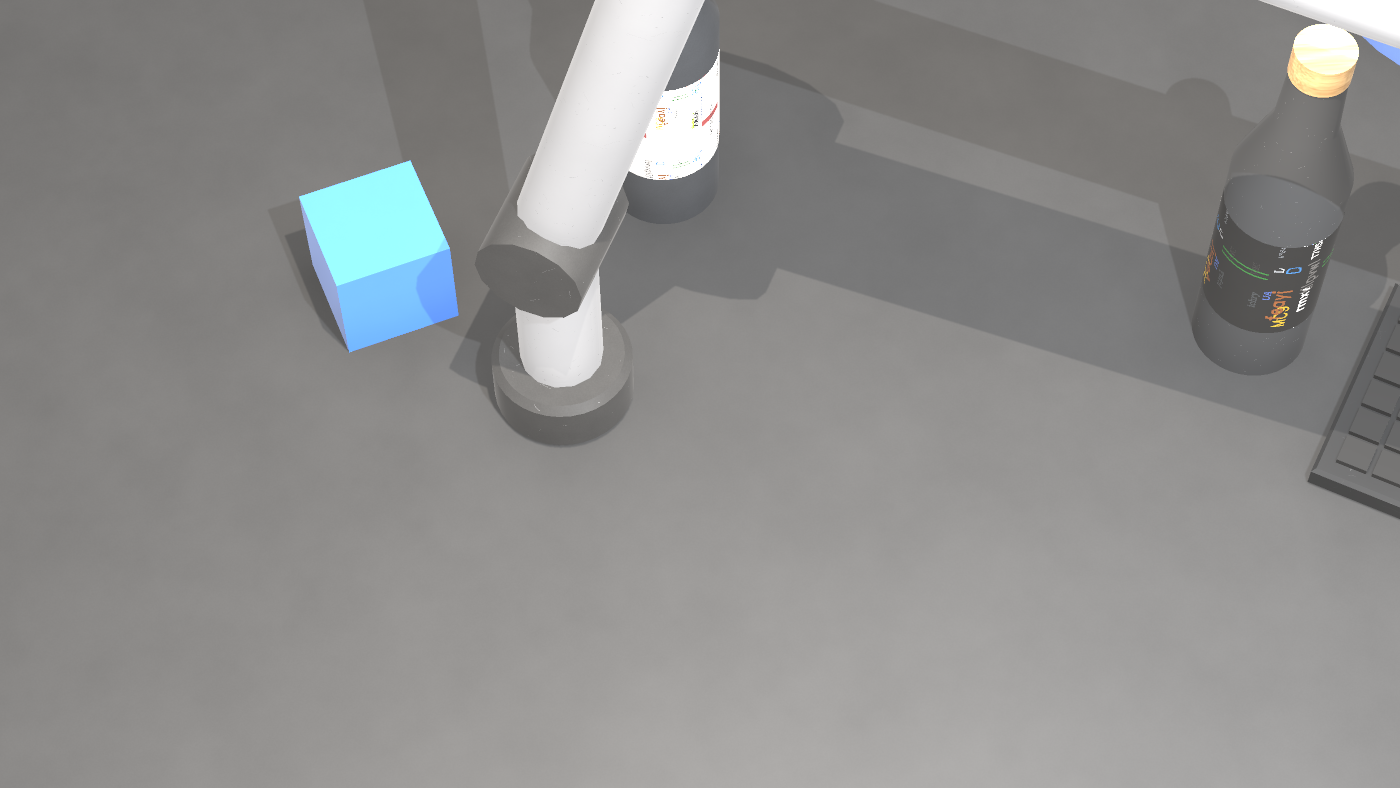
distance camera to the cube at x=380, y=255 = 1.49m
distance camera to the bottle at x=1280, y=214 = 1.40m
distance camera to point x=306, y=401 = 1.51m
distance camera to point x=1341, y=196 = 1.41m
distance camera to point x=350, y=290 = 1.49m
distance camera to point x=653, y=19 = 1.20m
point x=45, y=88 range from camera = 1.63m
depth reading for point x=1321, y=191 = 1.40m
